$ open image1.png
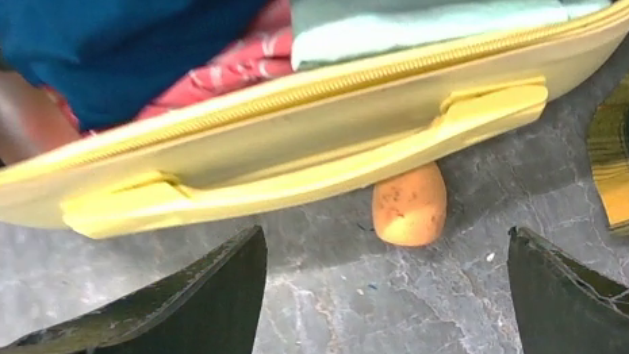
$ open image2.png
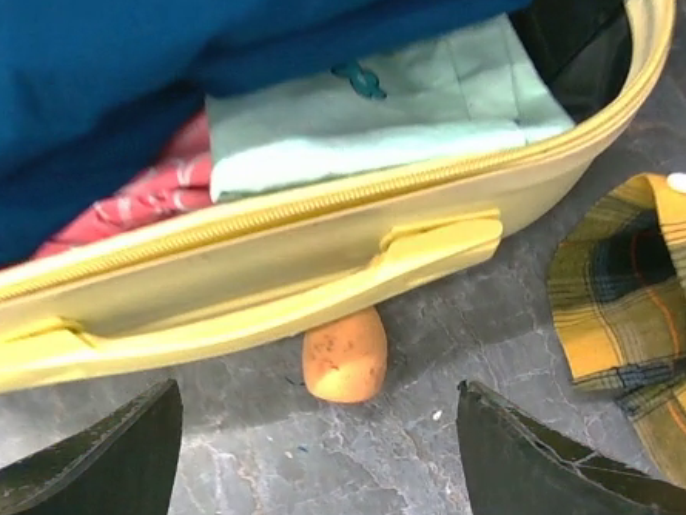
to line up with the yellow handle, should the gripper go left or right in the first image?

Left.

